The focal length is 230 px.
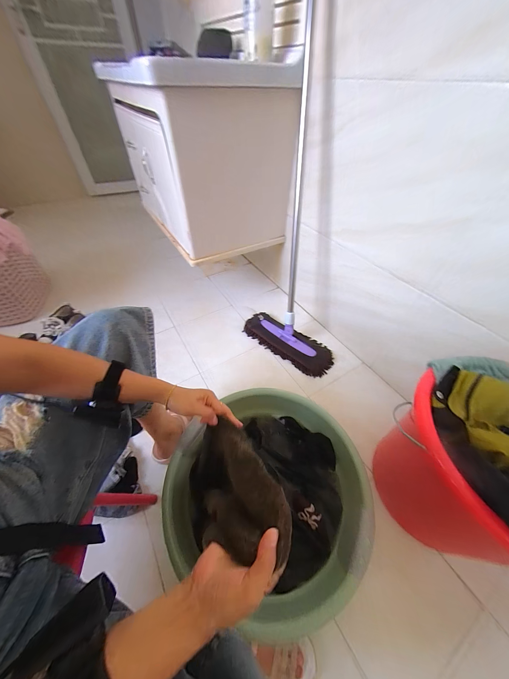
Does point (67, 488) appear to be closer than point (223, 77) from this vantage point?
Yes

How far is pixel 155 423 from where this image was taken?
62.0cm

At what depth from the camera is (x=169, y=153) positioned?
2.342 ft

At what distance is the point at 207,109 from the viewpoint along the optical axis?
2.232 ft

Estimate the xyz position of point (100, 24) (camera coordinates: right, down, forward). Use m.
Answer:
(-0.958, -1.958, 1.439)

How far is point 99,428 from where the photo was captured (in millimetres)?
442

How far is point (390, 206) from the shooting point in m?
0.695

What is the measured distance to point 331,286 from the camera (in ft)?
3.225

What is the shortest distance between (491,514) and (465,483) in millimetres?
45

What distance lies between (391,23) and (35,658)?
1234 millimetres

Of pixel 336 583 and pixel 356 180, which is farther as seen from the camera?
pixel 356 180

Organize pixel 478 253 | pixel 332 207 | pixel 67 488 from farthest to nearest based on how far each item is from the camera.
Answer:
pixel 332 207 → pixel 478 253 → pixel 67 488

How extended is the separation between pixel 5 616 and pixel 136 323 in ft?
1.386

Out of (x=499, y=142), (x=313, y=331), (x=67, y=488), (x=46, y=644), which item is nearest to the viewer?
(x=46, y=644)

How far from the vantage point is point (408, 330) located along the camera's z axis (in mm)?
763

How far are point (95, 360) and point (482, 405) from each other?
701mm

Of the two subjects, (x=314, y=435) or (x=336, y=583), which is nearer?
(x=336, y=583)

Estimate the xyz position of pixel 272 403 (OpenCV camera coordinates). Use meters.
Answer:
(0.052, 0.184, 0.670)

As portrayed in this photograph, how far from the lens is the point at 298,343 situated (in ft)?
3.295

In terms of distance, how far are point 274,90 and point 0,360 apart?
100.8 centimetres

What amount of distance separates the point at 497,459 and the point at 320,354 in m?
0.607

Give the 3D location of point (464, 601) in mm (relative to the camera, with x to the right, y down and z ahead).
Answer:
(486, 605, 535)

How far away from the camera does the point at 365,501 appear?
19.11 inches
